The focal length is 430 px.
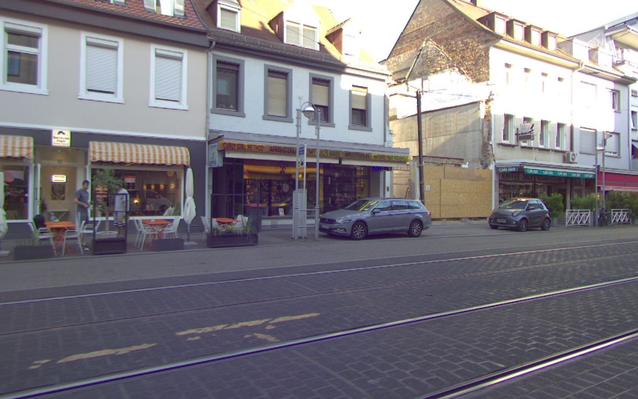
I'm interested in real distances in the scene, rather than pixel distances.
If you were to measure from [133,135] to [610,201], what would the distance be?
1144 inches

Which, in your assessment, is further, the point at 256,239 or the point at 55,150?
the point at 55,150

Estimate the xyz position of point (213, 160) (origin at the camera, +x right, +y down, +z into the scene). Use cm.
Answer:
(-402, -143, 1587)

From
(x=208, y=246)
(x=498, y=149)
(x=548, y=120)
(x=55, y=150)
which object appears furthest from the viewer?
(x=548, y=120)

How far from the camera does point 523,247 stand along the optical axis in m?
11.8

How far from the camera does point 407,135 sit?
31.3 meters

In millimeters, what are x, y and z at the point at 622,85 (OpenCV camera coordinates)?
(24255, -8838, 35896)

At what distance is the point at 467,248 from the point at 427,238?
3820mm

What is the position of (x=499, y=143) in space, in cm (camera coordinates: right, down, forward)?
(1096, -329, 2687)

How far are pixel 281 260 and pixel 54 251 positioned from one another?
5.59 meters

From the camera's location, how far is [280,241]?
43.2 feet

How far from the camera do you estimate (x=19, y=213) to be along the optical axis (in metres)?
13.0

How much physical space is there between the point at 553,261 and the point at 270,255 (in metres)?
6.11

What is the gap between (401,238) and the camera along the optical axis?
1518 cm

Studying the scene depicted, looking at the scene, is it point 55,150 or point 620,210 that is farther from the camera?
point 620,210

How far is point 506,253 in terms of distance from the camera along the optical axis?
1064 centimetres

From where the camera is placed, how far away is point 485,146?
86.2 feet

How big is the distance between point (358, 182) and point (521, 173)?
13.3m

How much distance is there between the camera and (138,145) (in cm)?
1448

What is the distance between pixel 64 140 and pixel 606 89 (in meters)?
38.2

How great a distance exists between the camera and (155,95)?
15360mm

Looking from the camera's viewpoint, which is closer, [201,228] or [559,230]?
[201,228]

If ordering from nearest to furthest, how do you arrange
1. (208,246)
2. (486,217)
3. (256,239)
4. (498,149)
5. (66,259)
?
(66,259) < (208,246) < (256,239) < (486,217) < (498,149)
